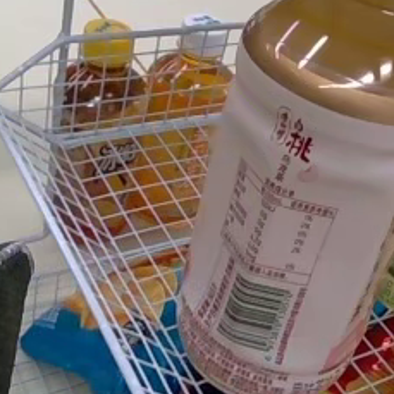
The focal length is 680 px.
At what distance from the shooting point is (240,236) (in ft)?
0.633

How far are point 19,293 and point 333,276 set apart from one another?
112mm

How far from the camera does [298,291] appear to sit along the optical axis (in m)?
0.192

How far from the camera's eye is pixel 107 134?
15.48 inches

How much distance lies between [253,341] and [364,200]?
0.060 metres

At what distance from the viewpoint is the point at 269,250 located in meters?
0.188

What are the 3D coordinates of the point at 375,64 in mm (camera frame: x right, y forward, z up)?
(43, 159, 31)

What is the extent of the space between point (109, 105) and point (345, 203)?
258 mm

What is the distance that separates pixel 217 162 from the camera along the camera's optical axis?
0.197 metres

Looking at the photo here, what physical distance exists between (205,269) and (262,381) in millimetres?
40

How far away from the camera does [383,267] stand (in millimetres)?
194

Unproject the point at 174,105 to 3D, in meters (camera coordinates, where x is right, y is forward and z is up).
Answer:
(-0.013, 0.418, 0.056)

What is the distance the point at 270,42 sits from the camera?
16.6 centimetres

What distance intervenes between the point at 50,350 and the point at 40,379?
2.2 centimetres

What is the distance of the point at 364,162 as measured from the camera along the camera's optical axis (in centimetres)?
16.6

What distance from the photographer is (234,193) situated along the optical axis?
0.190 metres

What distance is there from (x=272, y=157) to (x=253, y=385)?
0.267 feet

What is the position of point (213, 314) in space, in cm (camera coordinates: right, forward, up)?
(0.6, 21.0, -3.7)
